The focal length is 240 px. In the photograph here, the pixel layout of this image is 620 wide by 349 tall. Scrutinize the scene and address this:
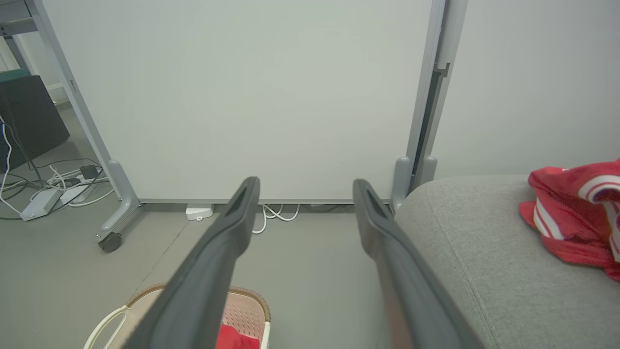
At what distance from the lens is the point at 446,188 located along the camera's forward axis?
40.2cm

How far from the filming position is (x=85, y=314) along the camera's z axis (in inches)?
22.78

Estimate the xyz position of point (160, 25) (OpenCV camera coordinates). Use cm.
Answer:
(-36.6, -36.6, 56.5)

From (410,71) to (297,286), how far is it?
634 millimetres

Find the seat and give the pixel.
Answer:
(485,252)

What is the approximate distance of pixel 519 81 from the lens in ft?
1.888

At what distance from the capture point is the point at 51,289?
2.095 ft

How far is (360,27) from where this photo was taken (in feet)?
1.788

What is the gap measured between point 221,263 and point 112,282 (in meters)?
0.850

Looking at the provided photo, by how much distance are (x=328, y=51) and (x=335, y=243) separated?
1.827 ft

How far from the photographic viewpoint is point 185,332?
53 mm

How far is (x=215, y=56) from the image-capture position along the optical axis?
598 mm

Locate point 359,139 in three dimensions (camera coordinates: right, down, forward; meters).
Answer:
(0.151, -0.098, 0.694)

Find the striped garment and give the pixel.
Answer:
[571,218]

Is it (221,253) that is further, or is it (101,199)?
(101,199)

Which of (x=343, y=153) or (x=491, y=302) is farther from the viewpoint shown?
(x=343, y=153)

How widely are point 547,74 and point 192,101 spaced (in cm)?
93.9

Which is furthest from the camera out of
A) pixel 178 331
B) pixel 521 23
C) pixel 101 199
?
pixel 101 199

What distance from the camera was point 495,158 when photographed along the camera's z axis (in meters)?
0.695
